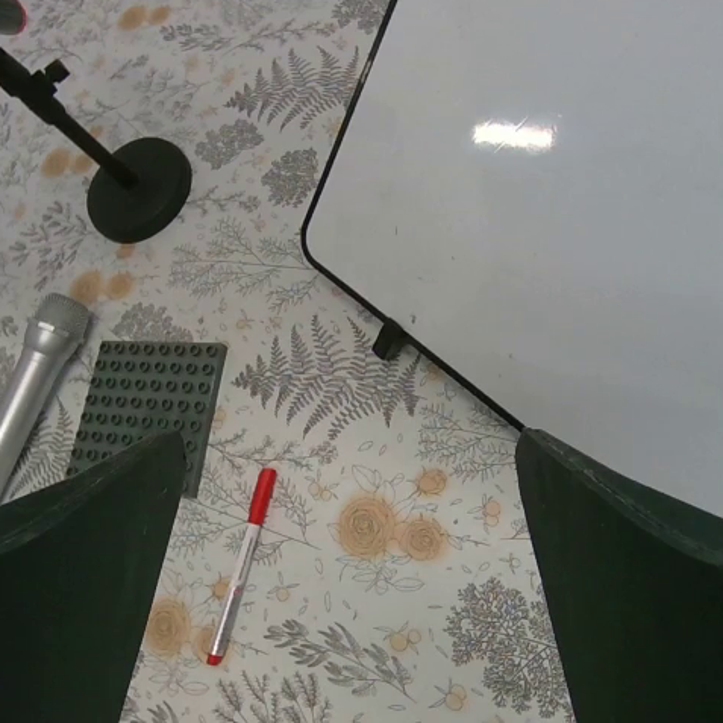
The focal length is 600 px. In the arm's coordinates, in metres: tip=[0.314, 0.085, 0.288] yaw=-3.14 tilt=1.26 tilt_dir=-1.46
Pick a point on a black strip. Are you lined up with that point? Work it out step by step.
Black strip: pixel (481, 396)
Going straight down, the gripper lands at: (484, 537)
Error right in the picture ~ 0.007 m
Error up in the picture ~ 0.088 m
Picture right, in the arm's axes = (cos(yaw), sin(yaw)) = (cos(-3.14), sin(-3.14)) = (-1.000, -0.002)
Picture up, in the arm's axes = (-sin(yaw), cos(yaw)) = (0.002, -1.000)
Move = error right * picture right + error up * picture up = 0.007 * (-1.000, -0.002) + 0.088 * (0.002, -1.000) = (-0.007, -0.088) m
New position = tip + move = (0.314, 0.085) + (-0.007, -0.088) = (0.307, -0.003) m
Distance to move = sqrt((-0.007)**2 + (-0.088)**2) = 0.088 m
Lined up (within 0.02 m)? 0.088 >= 0.02, so no
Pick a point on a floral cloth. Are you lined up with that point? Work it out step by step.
Floral cloth: pixel (393, 605)
Going straight down, the gripper lands at: (484, 537)
Error right in the picture ~ -0.063 m
Error up in the picture ~ -0.042 m
Picture right, in the arm's axes = (cos(yaw), sin(yaw)) = (cos(-3.14), sin(-3.14)) = (-1.000, -0.002)
Picture up, in the arm's axes = (-sin(yaw), cos(yaw)) = (0.002, -1.000)
Move = error right * picture right + error up * picture up = -0.063 * (-1.000, -0.002) + (-0.042) * (0.002, -1.000) = (0.063, 0.042) m
New position = tip + move = (0.314, 0.085) + (0.063, 0.042) = (0.377, 0.127) m
Distance to move = sqrt(0.063**2 + 0.042**2) = 0.076 m
Lined up (within 0.02 m)? 0.076 >= 0.02, so no
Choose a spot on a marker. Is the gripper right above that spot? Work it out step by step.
Marker: pixel (266, 481)
Going straight down, the gripper lands at: (484, 537)
Error right in the picture ~ -0.158 m
Error up in the picture ~ 0.044 m
Picture right, in the arm's axes = (cos(yaw), sin(yaw)) = (cos(-3.14), sin(-3.14)) = (-1.000, -0.002)
Picture up, in the arm's axes = (-sin(yaw), cos(yaw)) = (0.002, -1.000)
Move = error right * picture right + error up * picture up = -0.158 * (-1.000, -0.002) + 0.044 * (0.002, -1.000) = (0.158, -0.044) m
New position = tip + move = (0.314, 0.085) + (0.158, -0.044) = (0.472, 0.041) m
Distance to move = sqrt(0.158**2 + (-0.044)**2) = 0.164 m
Lined up (within 0.02 m)? 0.164 >= 0.02, so no
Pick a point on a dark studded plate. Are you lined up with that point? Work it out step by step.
Dark studded plate: pixel (150, 388)
Going straight down, the gripper lands at: (484, 537)
Error right in the picture ~ -0.268 m
Error up in the picture ~ 0.126 m
Picture right, in the arm's axes = (cos(yaw), sin(yaw)) = (cos(-3.14), sin(-3.14)) = (-1.000, -0.002)
Picture up, in the arm's axes = (-sin(yaw), cos(yaw)) = (0.002, -1.000)
Move = error right * picture right + error up * picture up = -0.268 * (-1.000, -0.002) + 0.126 * (0.002, -1.000) = (0.268, -0.125) m
New position = tip + move = (0.314, 0.085) + (0.268, -0.125) = (0.582, -0.040) m
Distance to move = sqrt(0.268**2 + (-0.125)**2) = 0.296 m
Lined up (within 0.02 m)? 0.296 >= 0.02, so no
